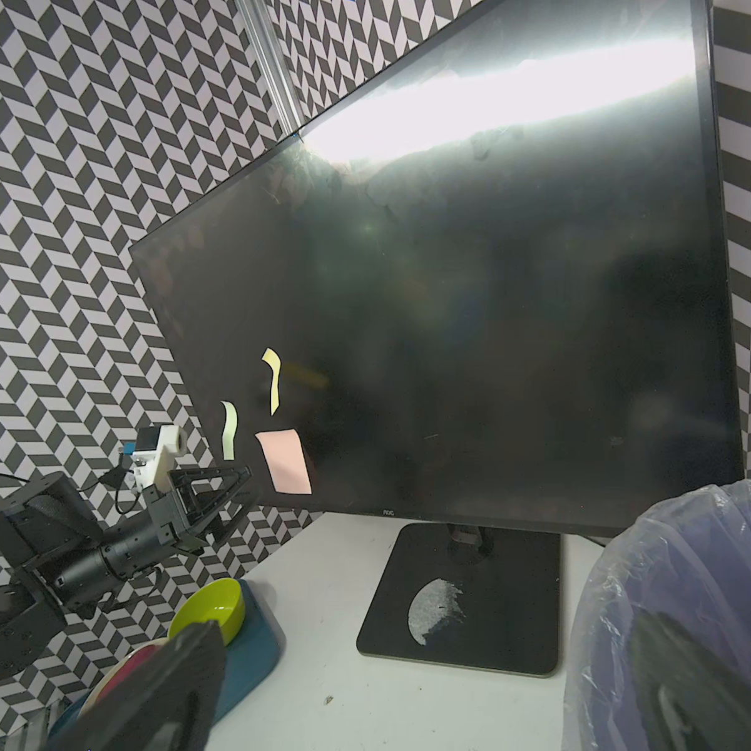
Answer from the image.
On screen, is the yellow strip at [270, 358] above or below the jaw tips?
above
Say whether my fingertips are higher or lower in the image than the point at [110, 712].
higher
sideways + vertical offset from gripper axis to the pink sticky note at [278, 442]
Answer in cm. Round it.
left: 14 cm, then down: 18 cm
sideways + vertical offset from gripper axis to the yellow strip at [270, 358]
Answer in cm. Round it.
left: 13 cm, then down: 9 cm
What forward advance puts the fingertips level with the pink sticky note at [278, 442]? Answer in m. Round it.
roughly 0.35 m
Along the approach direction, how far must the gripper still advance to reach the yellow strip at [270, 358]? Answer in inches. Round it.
roughly 14 in
